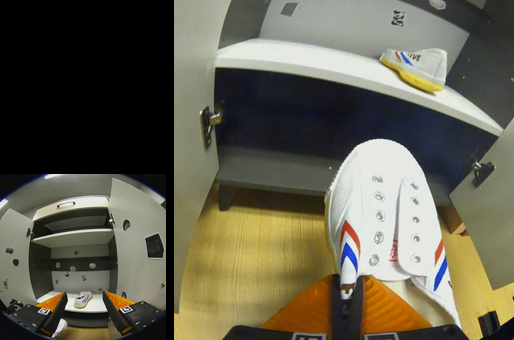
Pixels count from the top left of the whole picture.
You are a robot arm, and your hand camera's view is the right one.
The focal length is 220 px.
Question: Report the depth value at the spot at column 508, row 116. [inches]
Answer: It's about 14.3 inches away.

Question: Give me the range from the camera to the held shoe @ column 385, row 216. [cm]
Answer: Roughly 14.8 centimeters from the viewpoint.

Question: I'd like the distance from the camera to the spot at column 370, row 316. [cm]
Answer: Somewhere near 7.5 centimeters.

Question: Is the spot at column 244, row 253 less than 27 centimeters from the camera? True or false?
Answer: False

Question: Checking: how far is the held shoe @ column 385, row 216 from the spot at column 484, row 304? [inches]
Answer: Somewhere around 22.5 inches.

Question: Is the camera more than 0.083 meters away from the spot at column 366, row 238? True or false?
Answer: True

